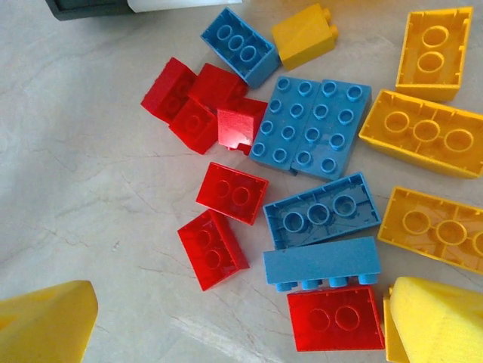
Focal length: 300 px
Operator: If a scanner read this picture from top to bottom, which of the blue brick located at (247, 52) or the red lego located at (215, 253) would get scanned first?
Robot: the blue brick
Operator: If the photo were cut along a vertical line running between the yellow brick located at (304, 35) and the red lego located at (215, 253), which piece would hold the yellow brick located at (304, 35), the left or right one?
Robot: right
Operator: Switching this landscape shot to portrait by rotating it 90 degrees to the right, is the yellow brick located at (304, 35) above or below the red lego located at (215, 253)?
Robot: below
